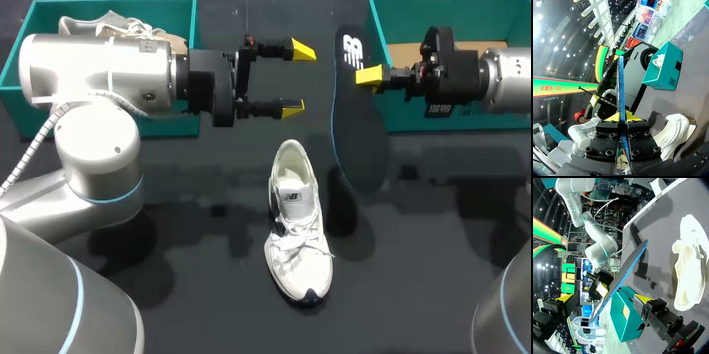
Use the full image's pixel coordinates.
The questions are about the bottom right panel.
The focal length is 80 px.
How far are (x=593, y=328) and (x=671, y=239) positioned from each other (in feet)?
20.132

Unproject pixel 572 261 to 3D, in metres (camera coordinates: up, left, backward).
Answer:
(0.378, 3.665, -5.390)

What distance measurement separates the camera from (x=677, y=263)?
0.170 metres

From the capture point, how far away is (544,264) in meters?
3.431

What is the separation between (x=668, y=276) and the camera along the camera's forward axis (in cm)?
32.0

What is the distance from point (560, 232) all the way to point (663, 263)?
258.72 inches

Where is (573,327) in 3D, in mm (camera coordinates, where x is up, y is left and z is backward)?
(-4552, 3208, -3865)

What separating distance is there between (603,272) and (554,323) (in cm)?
25.4

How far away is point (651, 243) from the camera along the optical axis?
452 mm

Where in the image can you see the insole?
(622, 278)

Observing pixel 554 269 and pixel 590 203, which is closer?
pixel 590 203

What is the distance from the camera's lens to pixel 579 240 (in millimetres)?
1979

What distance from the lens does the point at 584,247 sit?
204.9 centimetres

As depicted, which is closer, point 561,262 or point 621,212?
point 621,212

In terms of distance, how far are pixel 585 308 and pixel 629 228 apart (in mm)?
6943

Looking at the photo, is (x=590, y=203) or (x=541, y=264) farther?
(x=541, y=264)

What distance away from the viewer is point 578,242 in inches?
76.98

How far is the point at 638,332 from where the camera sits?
38.4 centimetres
